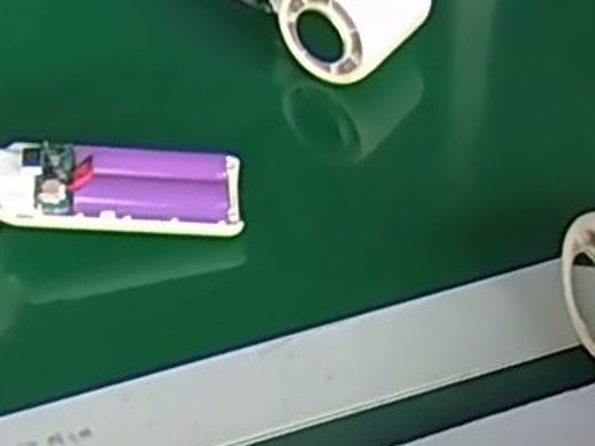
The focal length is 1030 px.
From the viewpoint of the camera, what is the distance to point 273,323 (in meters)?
0.685

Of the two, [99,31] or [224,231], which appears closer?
[224,231]

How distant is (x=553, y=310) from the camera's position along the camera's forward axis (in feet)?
1.347

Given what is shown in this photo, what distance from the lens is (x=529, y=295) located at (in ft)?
1.368

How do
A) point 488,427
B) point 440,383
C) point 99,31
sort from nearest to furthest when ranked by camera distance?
1. point 488,427
2. point 440,383
3. point 99,31

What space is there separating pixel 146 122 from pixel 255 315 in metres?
0.147

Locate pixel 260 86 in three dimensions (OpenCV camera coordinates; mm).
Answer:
(-23, -85, 639)

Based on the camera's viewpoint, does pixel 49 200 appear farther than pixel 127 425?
Yes

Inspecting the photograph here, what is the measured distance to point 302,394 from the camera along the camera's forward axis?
0.389 meters

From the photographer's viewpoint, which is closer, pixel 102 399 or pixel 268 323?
pixel 102 399

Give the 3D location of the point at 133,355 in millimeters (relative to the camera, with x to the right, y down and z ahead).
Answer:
(-110, 89, 685)

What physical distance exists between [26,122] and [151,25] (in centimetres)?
9.8

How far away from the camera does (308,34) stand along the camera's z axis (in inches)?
19.59

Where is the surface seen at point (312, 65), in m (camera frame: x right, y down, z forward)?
(0.007, -0.078, 0.511)

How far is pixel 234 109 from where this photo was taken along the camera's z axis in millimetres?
644

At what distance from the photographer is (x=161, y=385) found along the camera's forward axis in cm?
39.2

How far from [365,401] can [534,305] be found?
79 millimetres

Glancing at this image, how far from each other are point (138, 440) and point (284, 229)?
0.308 m

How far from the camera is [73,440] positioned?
14.88 inches

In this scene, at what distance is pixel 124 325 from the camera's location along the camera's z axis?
2.227 feet

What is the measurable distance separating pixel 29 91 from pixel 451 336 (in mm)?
333

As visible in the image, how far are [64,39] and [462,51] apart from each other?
34.5 cm

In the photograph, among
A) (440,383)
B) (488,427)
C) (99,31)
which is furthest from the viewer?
(99,31)
